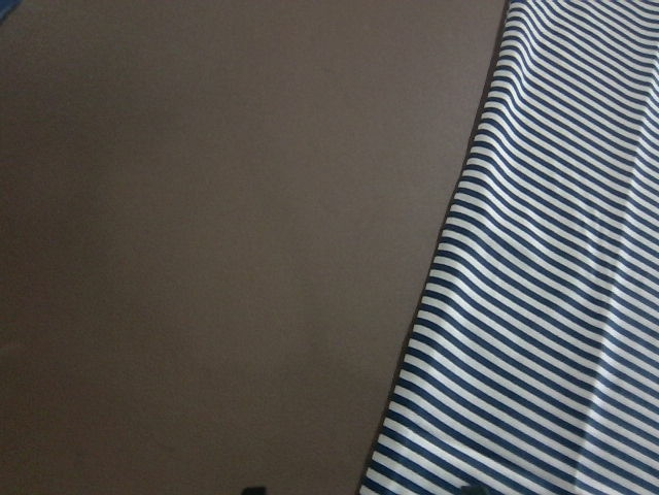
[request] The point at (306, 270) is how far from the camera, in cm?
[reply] approx. 19.1 cm
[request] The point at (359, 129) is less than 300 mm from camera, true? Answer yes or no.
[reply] yes
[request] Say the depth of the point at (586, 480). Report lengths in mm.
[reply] approx. 193 mm
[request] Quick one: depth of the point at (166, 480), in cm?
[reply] approx. 16.3 cm
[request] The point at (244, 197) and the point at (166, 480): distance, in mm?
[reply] approx. 106 mm
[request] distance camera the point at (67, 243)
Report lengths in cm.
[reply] approx. 17.6 cm
